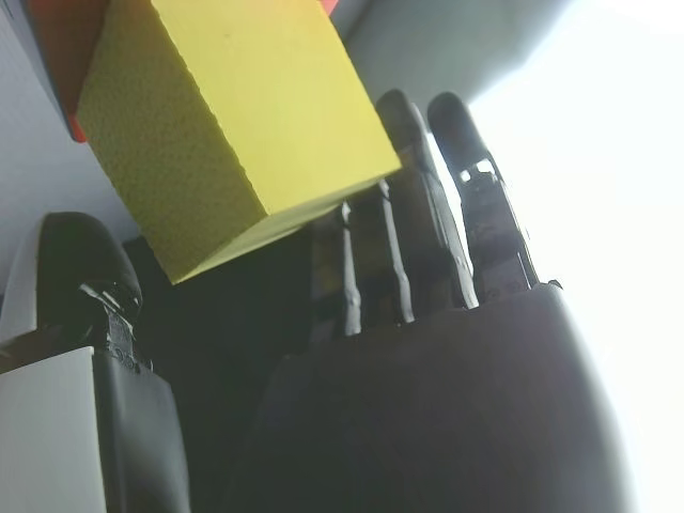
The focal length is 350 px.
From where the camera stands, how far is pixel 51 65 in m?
0.09
